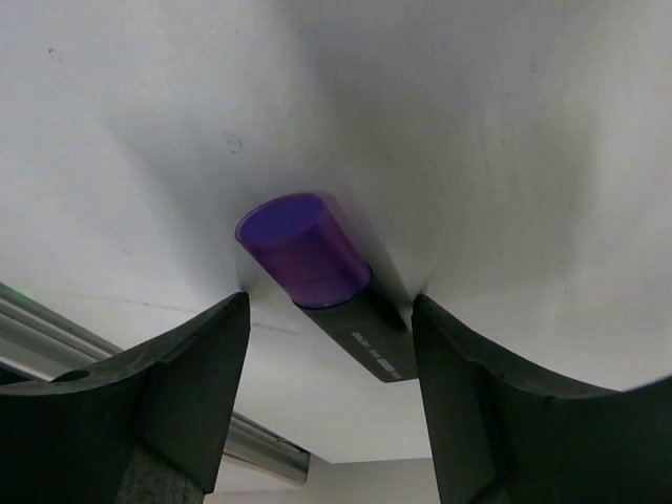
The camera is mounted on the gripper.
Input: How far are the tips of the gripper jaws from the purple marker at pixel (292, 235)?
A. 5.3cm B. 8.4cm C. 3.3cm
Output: A
